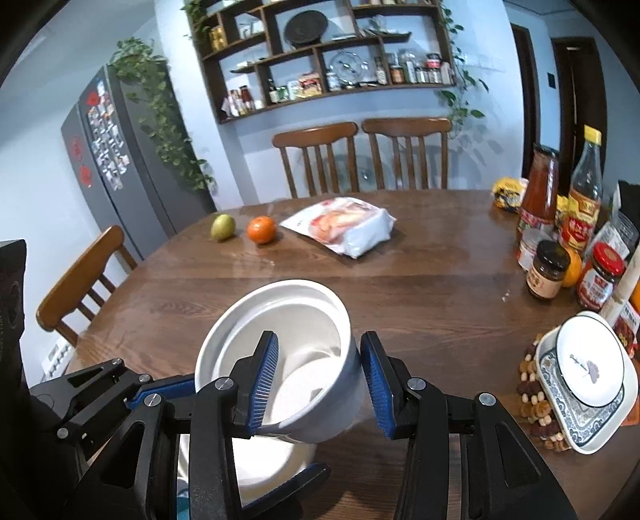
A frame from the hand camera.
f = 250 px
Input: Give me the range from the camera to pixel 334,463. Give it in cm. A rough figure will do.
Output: About 18 centimeters.
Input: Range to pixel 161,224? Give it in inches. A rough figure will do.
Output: About 45 inches.
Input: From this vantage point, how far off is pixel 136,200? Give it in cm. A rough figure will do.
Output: About 106 centimeters.
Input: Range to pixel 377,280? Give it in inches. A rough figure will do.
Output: About 14 inches.
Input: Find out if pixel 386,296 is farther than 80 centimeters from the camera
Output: No.
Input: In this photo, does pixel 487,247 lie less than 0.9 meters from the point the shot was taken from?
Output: Yes.
